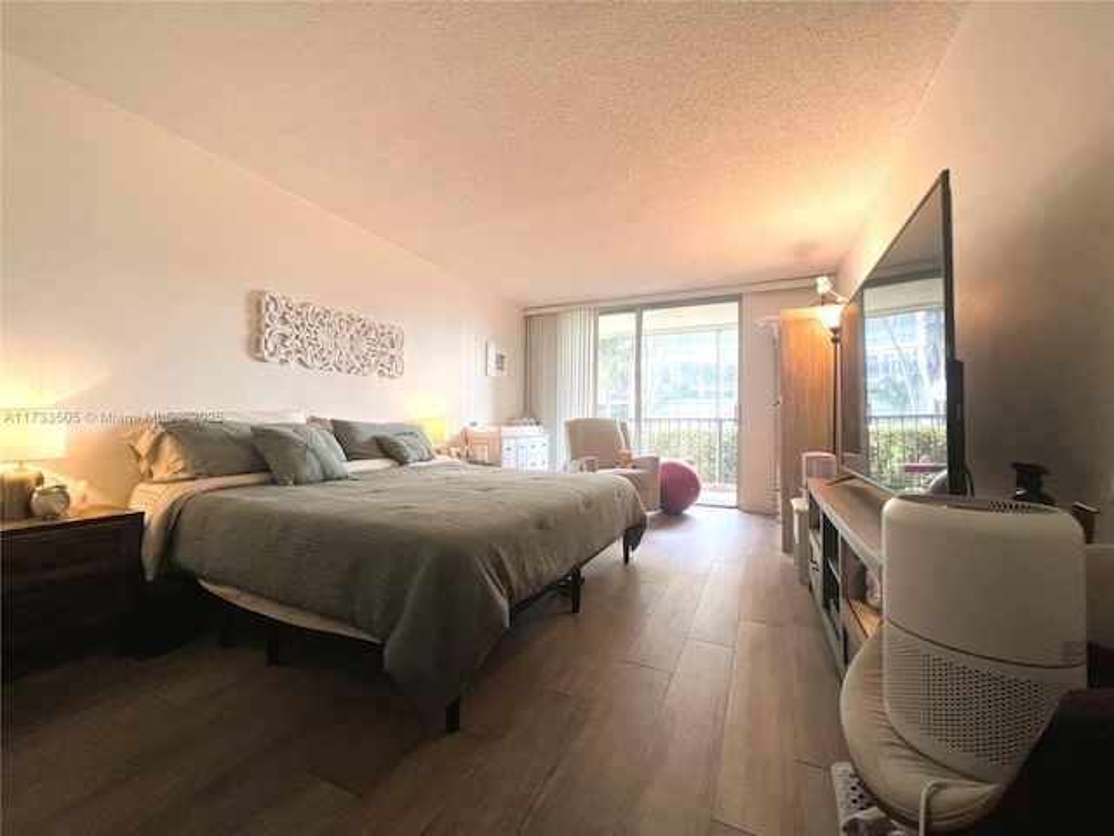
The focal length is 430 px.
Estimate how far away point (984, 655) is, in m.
0.579
